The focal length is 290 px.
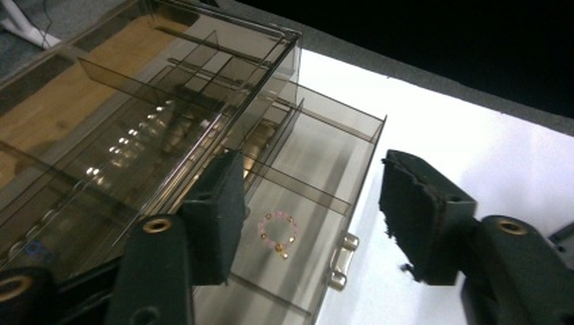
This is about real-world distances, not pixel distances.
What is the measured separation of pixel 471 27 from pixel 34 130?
4.282 ft

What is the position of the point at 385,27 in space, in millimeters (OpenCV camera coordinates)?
(411, -554, 1204)

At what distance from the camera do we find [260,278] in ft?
0.685

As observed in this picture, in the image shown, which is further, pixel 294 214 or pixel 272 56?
pixel 294 214

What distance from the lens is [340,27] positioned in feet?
4.231

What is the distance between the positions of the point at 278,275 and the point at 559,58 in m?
1.335

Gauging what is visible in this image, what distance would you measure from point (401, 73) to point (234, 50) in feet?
3.877

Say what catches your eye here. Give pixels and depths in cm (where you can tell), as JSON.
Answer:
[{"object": "small pink-and-gold bead bracelet", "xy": [279, 234]}, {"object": "metal drawer handle", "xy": [343, 249], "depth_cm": 17.8}]

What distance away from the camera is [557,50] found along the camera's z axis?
1006 millimetres

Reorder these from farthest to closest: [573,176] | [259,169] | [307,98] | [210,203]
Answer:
1. [573,176]
2. [307,98]
3. [259,169]
4. [210,203]

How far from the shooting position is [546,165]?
0.277 m

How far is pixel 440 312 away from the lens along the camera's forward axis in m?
0.203

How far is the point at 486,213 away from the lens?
0.807ft

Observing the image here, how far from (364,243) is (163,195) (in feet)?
0.517

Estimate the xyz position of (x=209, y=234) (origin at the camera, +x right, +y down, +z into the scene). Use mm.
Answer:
(-20, 19, 75)

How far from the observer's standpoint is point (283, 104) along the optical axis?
0.235 meters

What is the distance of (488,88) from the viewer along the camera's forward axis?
47.10 inches

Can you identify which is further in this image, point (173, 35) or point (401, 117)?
point (401, 117)
